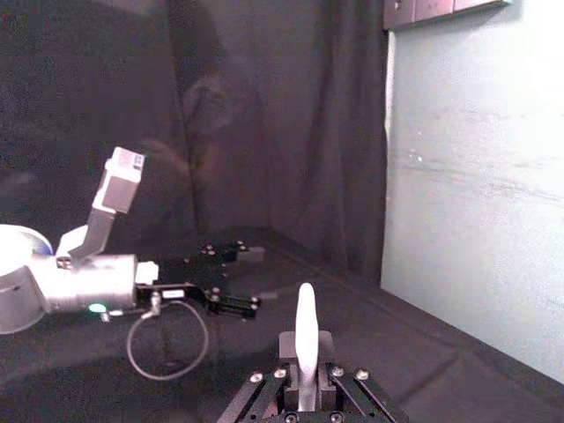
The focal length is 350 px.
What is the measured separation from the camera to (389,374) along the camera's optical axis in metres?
0.406

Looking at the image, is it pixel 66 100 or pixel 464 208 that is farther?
pixel 464 208

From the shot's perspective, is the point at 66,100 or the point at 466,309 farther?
the point at 466,309

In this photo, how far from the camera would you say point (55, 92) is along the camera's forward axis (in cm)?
66.7

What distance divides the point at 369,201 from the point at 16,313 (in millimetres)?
771

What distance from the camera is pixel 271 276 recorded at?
0.647 meters

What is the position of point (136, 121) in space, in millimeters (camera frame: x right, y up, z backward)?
(-309, 194, -734)

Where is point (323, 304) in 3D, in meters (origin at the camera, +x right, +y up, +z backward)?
(0.067, -0.145, -0.546)

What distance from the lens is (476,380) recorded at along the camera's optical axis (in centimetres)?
38.9

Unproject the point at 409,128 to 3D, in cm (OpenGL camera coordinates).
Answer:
(31.2, 20.6, -84.5)

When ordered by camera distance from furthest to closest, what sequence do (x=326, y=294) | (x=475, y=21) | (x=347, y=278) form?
1. (x=475, y=21)
2. (x=347, y=278)
3. (x=326, y=294)

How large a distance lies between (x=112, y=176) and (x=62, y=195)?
1.811 ft

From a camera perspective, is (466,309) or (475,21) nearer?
(475,21)

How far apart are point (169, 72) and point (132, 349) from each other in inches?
21.66

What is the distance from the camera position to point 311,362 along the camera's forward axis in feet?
0.462

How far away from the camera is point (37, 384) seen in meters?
0.404

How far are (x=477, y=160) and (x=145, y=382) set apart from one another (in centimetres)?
71.9

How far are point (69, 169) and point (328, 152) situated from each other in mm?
595

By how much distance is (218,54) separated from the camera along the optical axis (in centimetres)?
75.8

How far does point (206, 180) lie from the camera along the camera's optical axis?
2.770 feet

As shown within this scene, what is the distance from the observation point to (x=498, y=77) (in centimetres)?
65.9

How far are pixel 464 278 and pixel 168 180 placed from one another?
715 mm

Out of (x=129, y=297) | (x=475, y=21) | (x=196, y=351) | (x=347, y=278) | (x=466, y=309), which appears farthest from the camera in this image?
(x=466, y=309)
